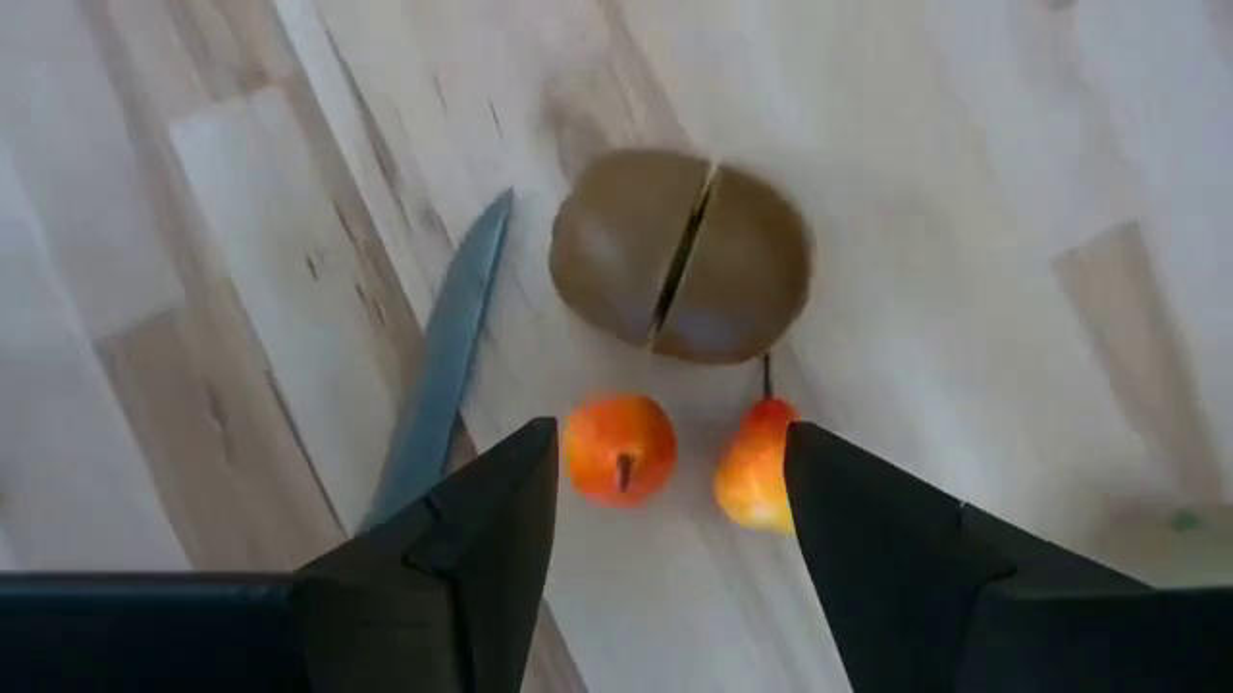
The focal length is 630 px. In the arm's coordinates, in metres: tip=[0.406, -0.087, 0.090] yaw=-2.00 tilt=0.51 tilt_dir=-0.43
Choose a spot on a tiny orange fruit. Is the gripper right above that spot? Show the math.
Tiny orange fruit: pixel (619, 436)
Where the gripper would land: (662, 459)
Error right in the image ≈ -0.011 m
Error up in the image ≈ 0.006 m
Image right, in the arm's axes = (cos(yaw), sin(yaw)) = (cos(-2.00), sin(-2.00)) = (-0.416, -0.909)
Image up, in the arm's axes = (-sin(yaw), cos(yaw)) = (0.909, -0.416)
Move = error right · image right + error up · image up = -0.011 · (-0.416, -0.909) + 0.006 · (0.909, -0.416) = (0.010, 0.008) m
New position = tip + move = (0.406, -0.087) + (0.010, 0.008) = (0.416, -0.079) m
Distance to move = √(0.010² + 0.008²) = 0.013 m
Lined up (within 0.02 m)? 0.013 < 0.02, so yes
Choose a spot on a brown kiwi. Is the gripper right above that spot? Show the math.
Brown kiwi: pixel (679, 256)
Where the gripper would land: (662, 459)
Error right in the image ≈ 0.003 m
Error up in the image ≈ 0.046 m
Image right, in the arm's axes = (cos(yaw), sin(yaw)) = (cos(-2.00), sin(-2.00)) = (-0.416, -0.909)
Image up, in the arm's axes = (-sin(yaw), cos(yaw)) = (0.909, -0.416)
Move = error right · image right + error up · image up = 0.003 · (-0.416, -0.909) + 0.046 · (0.909, -0.416) = (0.041, -0.022) m
New position = tip + move = (0.406, -0.087) + (0.041, -0.022) = (0.447, -0.109) m
Distance to move = √(0.041² + (-0.022)²) = 0.047 m
Lined up (within 0.02 m)? 0.047 ≥ 0.02, so no
